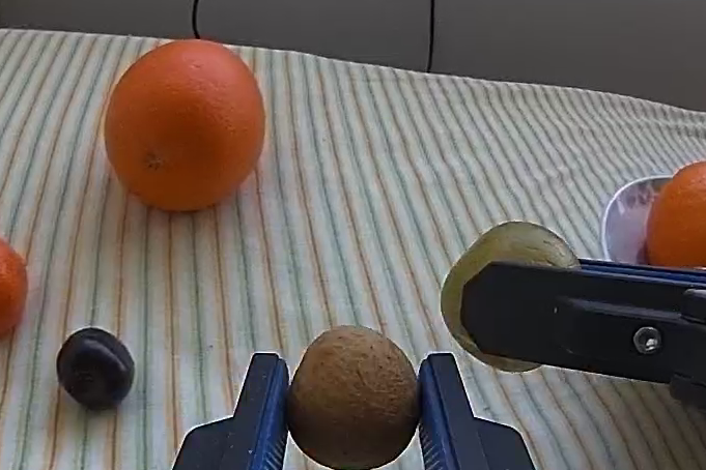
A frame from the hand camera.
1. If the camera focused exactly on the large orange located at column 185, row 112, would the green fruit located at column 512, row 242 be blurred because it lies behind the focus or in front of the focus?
in front of the focus
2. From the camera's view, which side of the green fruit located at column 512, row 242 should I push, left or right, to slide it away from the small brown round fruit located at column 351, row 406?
left
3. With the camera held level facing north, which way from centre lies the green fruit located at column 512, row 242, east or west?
east
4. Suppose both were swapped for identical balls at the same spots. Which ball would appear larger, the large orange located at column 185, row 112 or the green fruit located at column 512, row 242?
the green fruit
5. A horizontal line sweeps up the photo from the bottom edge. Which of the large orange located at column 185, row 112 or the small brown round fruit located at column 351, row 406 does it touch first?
the small brown round fruit
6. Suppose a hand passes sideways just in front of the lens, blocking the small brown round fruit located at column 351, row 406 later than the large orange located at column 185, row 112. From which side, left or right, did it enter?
left
